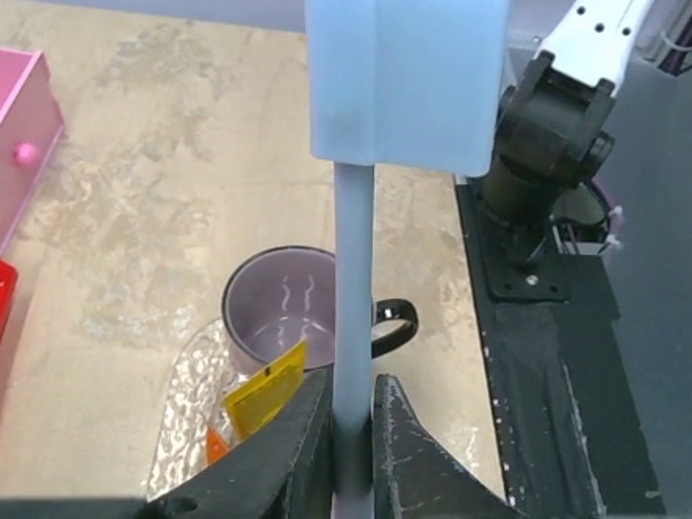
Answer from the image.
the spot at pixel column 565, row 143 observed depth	42.5 cm
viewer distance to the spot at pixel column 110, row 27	64.3 cm
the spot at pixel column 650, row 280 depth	52.0 cm
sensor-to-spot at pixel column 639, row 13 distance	40.2 cm
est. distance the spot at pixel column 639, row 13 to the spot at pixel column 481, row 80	40.8 cm
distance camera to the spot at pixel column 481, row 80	6.8 cm
